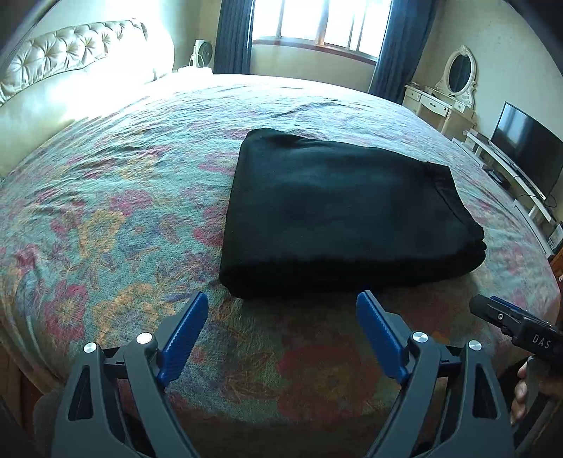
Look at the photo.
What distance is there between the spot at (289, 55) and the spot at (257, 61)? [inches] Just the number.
18.0

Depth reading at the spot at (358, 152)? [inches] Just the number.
10.2

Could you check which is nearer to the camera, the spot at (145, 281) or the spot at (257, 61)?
spot at (145, 281)

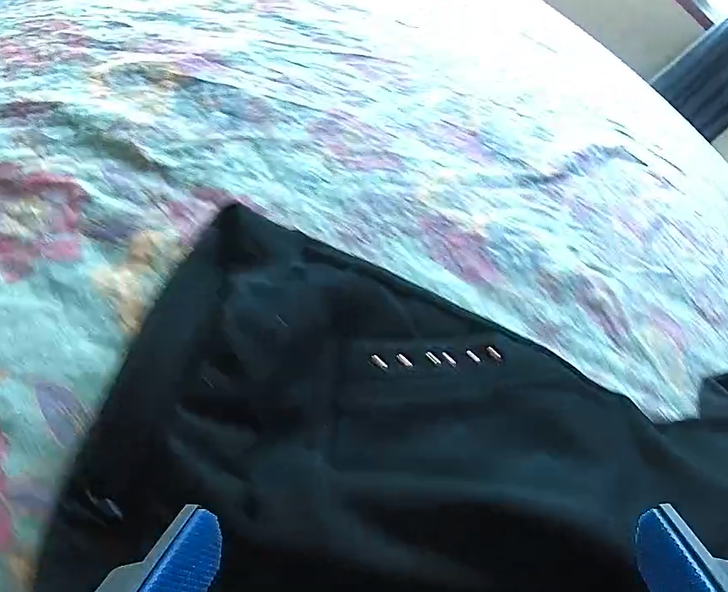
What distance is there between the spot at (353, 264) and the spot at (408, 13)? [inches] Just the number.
20.1

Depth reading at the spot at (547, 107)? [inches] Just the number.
26.1

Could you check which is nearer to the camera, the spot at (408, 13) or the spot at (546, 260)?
spot at (546, 260)

